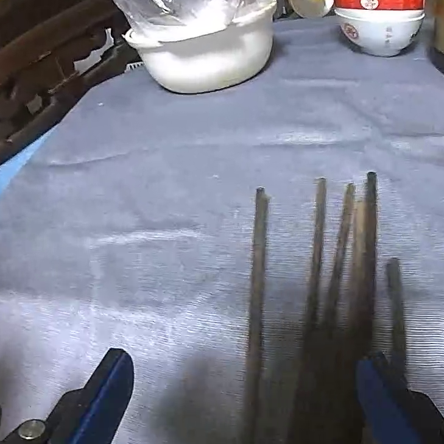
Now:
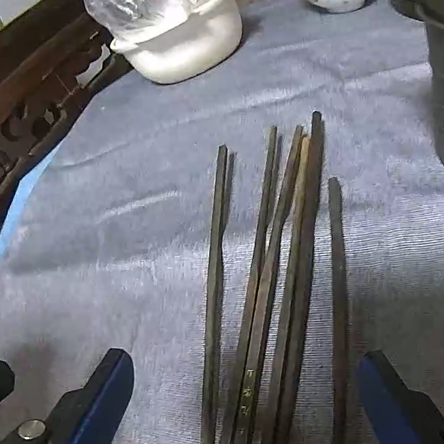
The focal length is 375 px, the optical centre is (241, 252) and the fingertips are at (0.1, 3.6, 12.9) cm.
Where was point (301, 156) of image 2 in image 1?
[354, 222]
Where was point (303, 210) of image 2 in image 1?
[360, 290]
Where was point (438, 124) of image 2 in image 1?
out of view
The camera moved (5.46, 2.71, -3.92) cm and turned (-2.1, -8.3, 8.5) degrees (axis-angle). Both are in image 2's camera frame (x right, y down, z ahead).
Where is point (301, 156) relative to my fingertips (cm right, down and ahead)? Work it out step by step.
In image 1: (354, 222)
Lens distortion: small
With the camera's turn undone = (354, 222) rotated by (2.1, 8.3, -8.5) degrees = (410, 184)
Shift in x = 410 - 301 = 109 px
Pixels from centre = 410 - 241 = 169 px
Depth = (focal length × move right - pixels from centre × move ahead) / shift = (375 × 5.46 - 169 × (-3.92)) / 109 = (2047.5 - (-662.48)) / 109 = 2709.98 / 109 = 24.9 cm
Right of the camera ≈ 4.1 cm
Down from the camera ≈ -6.6 cm
From the fingertips = (right, down, depth) - fingertips = (4.1, -6.6, 24.9) - (0.1, 3.6, 12.9) = (4.0, -10.2, 12.0) cm
If I closed now, would that point be between the fingertips? no
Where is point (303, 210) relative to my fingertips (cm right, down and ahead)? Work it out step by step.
In image 1: (360, 290)
Lens distortion: small
With the camera's turn undone = (360, 290) rotated by (2.1, 8.3, -8.5) degrees = (426, 255)
Shift in x = 426 - 303 = 123 px
Pixels from centre = 426 - 241 = 185 px
Depth = (focal length × move right - pixels from centre × move ahead) / shift = (375 × 5.46 - 185 × (-3.92)) / 123 = (2047.5 - (-725.2)) / 123 = 2772.7 / 123 = 22.5 cm
Right of the camera = (x - centre x) × depth / focal length = (303 - 241) × 22.5 / 375 = 3.7 cm
Down from the camera = (y - centre y) × depth / focal length = (210 - 252) × 22.5 / 375 = -2.5 cm
From the fingertips = (right, down, depth) - fingertips = (3.7, -2.5, 22.5) - (0.1, 3.6, 12.9) = (3.6, -6.1, 9.6) cm
If I closed now, would that point be between the fingertips? no
